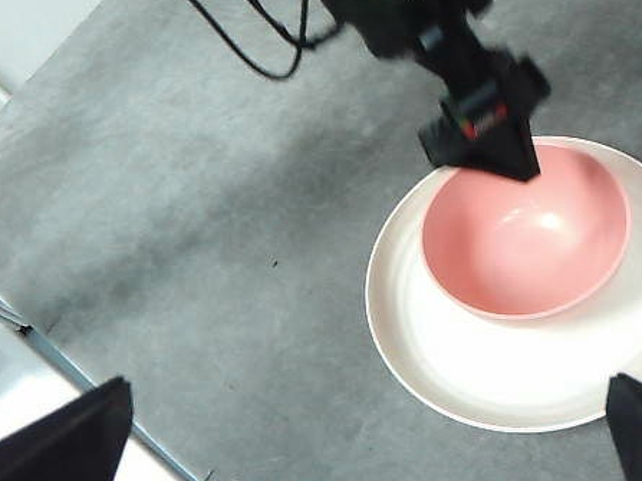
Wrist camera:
What is the depth value of the spot at pixel (237, 150) in m? 0.594 m
Does the camera see the spot at pixel (280, 295) at a greater distance than the spot at pixel (23, 313)? Answer yes or no. no
Tell me the distance from the camera to the spot at pixel (421, 329). Measure in m. 0.419 m
Which is the closer of the two, the spot at pixel (402, 27) or the spot at pixel (96, 444)? the spot at pixel (96, 444)
what is distance of the spot at pixel (200, 29) to the camera
Measure in m. 0.721 m
